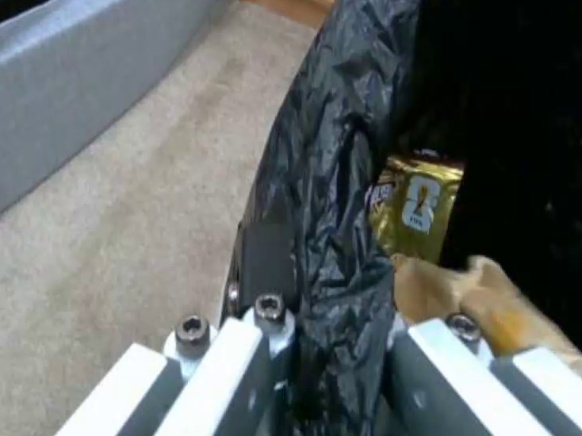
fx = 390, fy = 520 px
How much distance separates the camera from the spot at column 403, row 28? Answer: Approximately 0.13 meters.
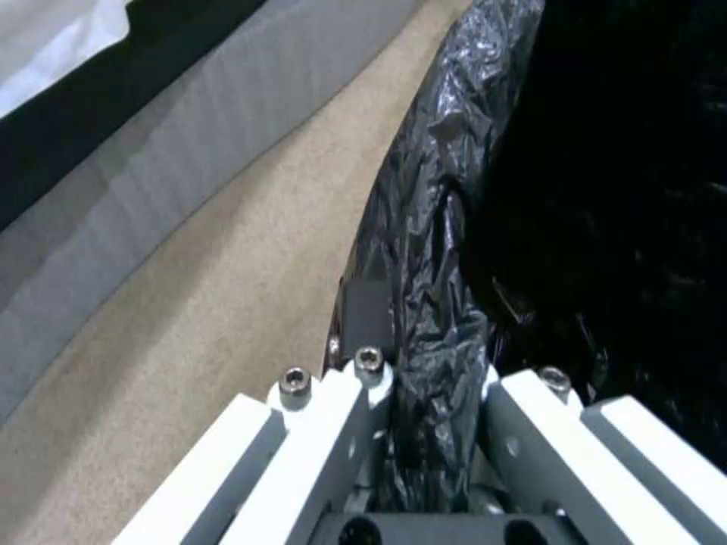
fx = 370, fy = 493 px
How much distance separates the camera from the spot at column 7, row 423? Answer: Approximately 0.44 meters.
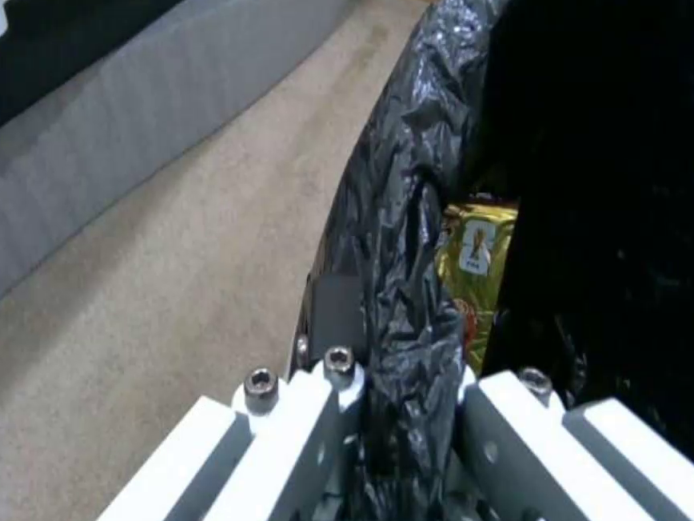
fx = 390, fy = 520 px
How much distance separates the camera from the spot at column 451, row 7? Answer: Approximately 0.14 meters.
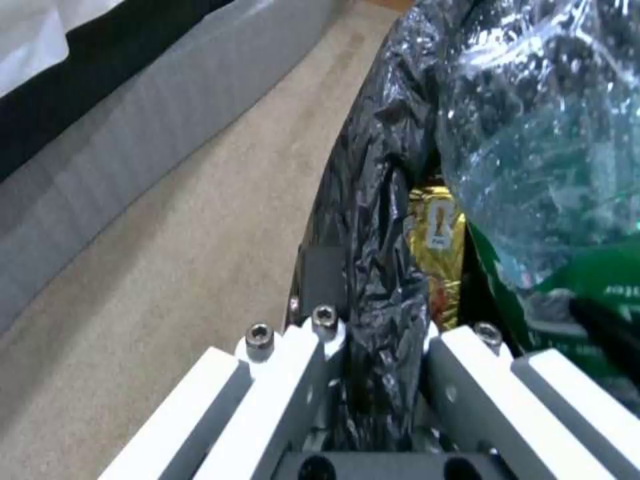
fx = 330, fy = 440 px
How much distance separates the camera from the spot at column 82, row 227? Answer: Approximately 0.55 meters.
